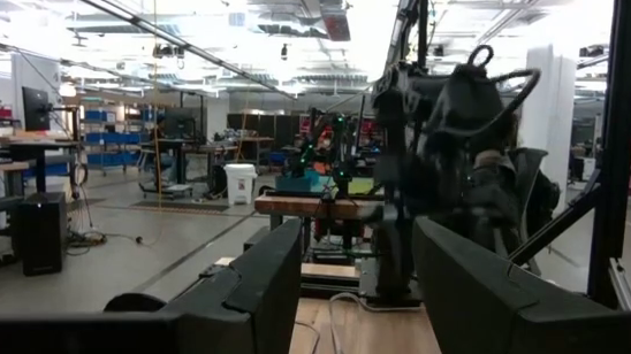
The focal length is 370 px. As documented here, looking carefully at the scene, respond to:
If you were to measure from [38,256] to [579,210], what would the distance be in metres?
3.718

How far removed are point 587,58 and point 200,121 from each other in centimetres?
547.6

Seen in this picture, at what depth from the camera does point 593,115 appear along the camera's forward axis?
4.988 meters

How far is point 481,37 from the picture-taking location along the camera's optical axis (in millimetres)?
4818

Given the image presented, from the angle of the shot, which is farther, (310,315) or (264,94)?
(264,94)

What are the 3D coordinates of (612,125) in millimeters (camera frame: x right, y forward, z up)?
(500, 606, 86)

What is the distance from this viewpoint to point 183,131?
571.0 centimetres

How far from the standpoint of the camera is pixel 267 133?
5901 millimetres

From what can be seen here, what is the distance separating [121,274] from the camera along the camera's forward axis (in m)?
3.072

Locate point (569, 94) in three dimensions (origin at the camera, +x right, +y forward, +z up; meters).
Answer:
(3.151, 4.473, 1.021)

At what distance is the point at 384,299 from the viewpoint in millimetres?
686

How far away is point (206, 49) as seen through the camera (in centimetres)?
564.3

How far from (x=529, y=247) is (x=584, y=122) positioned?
18.188 feet

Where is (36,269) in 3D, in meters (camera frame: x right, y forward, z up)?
(-2.272, 3.089, -0.755)

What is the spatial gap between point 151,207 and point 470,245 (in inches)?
228.42

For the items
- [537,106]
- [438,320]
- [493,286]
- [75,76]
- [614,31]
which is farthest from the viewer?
[75,76]

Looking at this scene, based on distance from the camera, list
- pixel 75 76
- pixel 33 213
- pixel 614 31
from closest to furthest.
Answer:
pixel 614 31 → pixel 33 213 → pixel 75 76

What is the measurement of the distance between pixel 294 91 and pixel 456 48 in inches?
96.31

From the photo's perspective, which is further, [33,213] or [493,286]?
[33,213]

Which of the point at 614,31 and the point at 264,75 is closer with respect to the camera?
the point at 614,31

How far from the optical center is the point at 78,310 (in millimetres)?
2468

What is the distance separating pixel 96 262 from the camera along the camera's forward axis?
332.7 centimetres

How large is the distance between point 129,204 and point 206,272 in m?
5.173
